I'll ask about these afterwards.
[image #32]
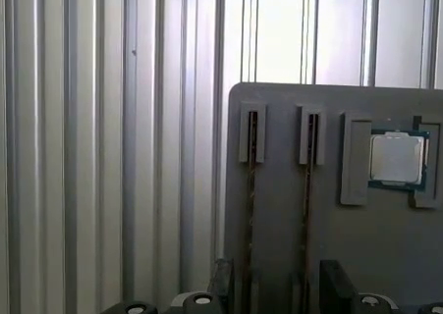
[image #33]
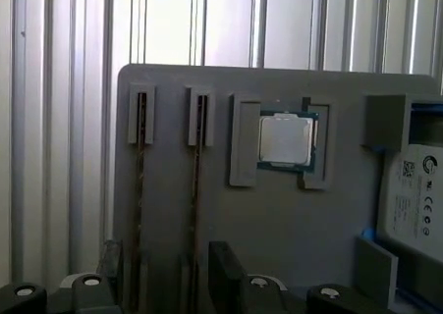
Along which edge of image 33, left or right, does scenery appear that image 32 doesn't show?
Right.
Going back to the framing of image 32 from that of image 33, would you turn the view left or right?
Left.
